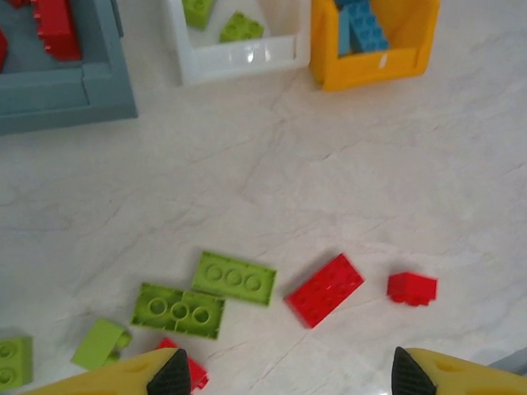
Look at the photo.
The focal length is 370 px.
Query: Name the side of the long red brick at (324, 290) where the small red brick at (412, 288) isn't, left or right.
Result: left
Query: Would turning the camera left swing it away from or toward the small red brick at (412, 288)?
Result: away from
